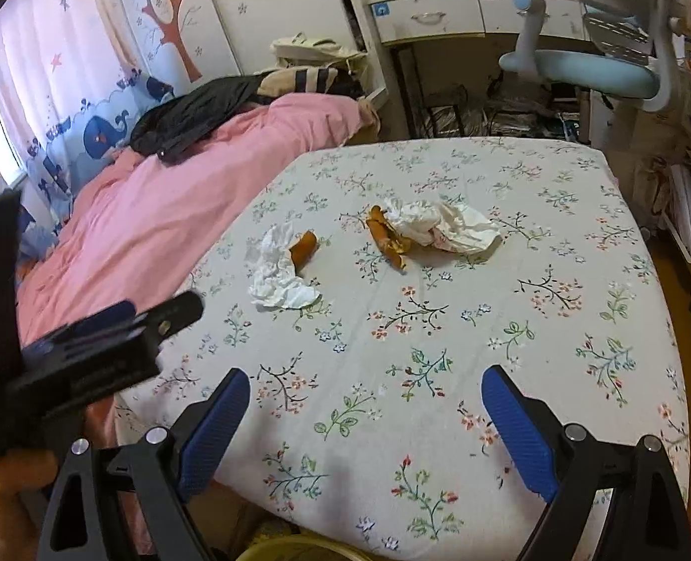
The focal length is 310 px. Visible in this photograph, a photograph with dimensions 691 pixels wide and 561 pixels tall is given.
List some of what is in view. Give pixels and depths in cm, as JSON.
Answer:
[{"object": "longer orange peel", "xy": [388, 243], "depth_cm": 25.4}, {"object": "crumpled white tissue", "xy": [278, 278], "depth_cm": 27.9}, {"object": "floral tablecloth", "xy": [540, 343], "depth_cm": 17.0}]

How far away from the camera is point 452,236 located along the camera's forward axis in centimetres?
24.5

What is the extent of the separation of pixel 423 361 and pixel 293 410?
9.4 cm

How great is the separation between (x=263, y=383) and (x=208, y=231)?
286mm

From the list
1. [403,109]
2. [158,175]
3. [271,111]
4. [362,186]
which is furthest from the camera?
[403,109]

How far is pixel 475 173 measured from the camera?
0.341 m

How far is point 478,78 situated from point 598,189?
1.460m

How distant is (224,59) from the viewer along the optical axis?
3.648 feet

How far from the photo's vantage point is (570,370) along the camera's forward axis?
0.148 metres

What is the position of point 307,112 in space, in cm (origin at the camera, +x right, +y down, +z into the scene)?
(-9.6, -39.7, 64.8)

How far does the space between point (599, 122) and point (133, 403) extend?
1.465m

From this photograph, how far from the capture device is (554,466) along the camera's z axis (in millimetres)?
53

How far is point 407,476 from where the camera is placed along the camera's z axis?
0.465 feet

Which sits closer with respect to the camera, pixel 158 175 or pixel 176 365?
pixel 176 365

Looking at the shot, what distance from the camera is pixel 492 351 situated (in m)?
0.181

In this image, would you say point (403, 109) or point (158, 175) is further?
point (403, 109)

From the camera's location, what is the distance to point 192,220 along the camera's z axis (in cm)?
41.2

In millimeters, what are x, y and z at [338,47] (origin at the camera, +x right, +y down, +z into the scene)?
(-41, -863, 895)
